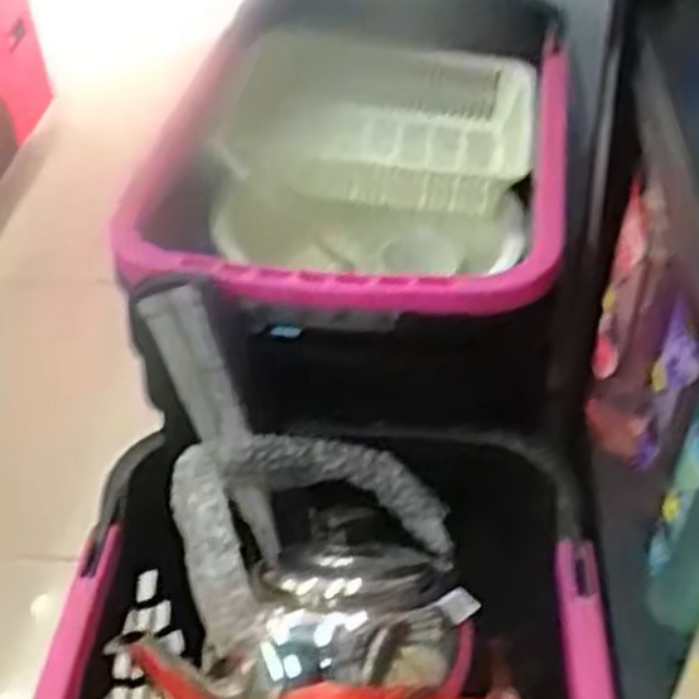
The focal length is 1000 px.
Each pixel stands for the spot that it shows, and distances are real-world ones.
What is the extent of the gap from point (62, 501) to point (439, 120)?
0.78 metres

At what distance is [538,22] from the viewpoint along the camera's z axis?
3.372ft

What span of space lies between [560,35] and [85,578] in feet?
2.25

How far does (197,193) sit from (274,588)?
0.40 m

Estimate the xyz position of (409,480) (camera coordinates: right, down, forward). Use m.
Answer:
(0.048, 0.104, 0.803)

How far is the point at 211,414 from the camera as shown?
2.538ft

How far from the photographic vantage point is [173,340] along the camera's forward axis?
76.5 centimetres

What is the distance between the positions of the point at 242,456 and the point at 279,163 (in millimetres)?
329

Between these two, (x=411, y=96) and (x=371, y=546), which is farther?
(x=411, y=96)

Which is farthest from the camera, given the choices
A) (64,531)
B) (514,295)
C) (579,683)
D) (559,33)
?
(64,531)

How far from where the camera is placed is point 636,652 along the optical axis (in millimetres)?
664

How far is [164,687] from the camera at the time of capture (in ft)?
2.17

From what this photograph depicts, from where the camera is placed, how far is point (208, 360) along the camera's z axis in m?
0.76

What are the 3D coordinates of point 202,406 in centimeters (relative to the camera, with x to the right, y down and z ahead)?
(-11.4, 4.4, 77.2)

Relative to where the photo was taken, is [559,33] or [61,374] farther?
[61,374]

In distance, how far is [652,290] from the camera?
661 millimetres

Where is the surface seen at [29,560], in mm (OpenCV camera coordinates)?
(-444, 292, 1390)

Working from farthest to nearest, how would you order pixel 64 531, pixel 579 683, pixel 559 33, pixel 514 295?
pixel 64 531 > pixel 559 33 > pixel 514 295 > pixel 579 683

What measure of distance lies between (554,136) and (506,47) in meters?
0.18

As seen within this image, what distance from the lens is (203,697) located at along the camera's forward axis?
678mm

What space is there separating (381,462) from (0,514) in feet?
2.74

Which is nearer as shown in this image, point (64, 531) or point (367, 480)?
point (367, 480)

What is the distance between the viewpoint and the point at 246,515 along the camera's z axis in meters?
0.78
